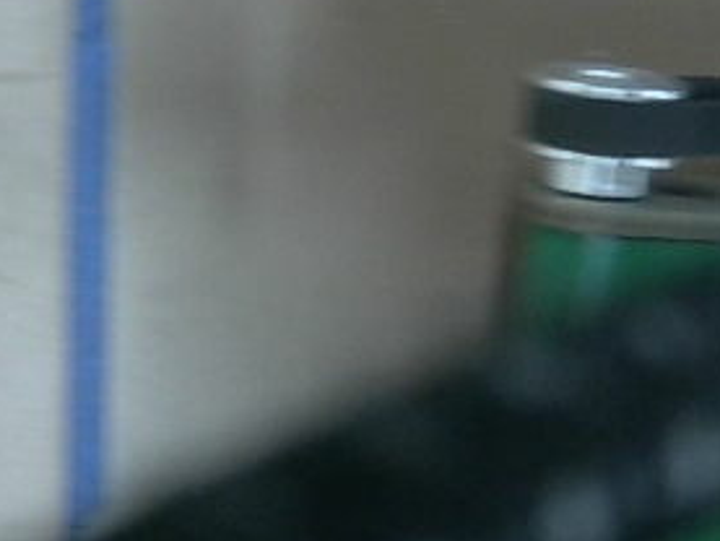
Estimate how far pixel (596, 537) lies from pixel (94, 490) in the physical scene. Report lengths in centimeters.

About 13.5 cm apart.

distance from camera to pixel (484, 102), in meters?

Somewhere near 0.279 m.

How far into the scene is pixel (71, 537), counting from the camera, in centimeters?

About 30.3 cm.

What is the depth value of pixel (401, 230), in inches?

Maybe 11.3 in.

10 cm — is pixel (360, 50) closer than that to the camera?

No

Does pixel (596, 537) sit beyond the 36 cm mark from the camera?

No

